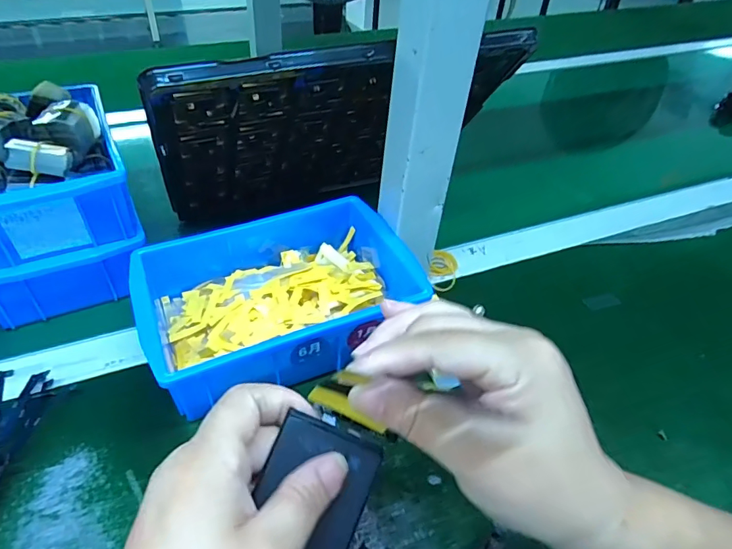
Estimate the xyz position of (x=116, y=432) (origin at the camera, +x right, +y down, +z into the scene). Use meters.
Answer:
(-0.172, 0.108, 0.311)

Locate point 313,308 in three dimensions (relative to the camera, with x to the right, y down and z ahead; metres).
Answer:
(-0.042, 0.027, 0.367)

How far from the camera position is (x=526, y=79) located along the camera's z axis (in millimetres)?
1644

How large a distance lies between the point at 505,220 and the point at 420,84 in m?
2.030

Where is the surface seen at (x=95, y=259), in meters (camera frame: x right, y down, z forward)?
(-0.219, -0.012, 0.366)

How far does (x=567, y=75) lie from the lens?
1499 millimetres

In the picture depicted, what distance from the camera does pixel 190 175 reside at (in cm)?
42.5

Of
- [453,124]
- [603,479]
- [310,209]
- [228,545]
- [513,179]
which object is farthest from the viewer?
[513,179]

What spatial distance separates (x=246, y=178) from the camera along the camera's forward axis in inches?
17.88

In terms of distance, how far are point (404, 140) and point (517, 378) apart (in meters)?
0.210

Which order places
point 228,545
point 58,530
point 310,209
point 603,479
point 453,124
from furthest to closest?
point 310,209, point 453,124, point 58,530, point 603,479, point 228,545

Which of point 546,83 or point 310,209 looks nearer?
point 310,209

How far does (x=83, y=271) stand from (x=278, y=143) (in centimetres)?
19.4

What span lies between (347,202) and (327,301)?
98 mm

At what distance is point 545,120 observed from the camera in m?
1.658

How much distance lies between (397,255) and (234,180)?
0.188 meters

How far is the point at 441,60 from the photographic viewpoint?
298 millimetres

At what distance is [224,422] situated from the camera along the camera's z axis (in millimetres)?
182

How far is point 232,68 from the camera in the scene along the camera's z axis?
29.2 cm

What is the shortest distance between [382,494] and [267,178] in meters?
0.316

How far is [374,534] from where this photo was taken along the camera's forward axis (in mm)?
280

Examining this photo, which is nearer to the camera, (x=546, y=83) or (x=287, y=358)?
(x=287, y=358)

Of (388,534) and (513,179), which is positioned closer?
(388,534)
